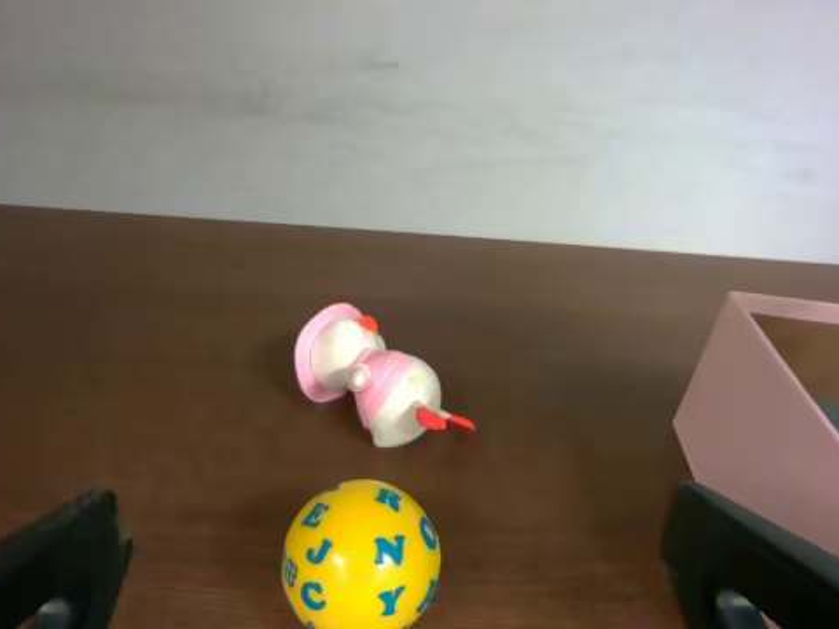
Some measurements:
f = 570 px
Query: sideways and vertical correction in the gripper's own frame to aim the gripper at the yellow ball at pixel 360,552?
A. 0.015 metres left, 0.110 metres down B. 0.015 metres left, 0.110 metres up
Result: A
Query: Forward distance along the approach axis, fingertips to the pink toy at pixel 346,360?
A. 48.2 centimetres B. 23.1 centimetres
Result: B
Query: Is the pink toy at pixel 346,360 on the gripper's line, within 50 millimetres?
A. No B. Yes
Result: A
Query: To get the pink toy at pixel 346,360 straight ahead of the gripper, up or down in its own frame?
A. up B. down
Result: B
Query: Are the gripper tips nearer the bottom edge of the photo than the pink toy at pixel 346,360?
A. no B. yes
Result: B
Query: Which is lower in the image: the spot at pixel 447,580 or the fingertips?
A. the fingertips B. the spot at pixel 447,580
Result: B
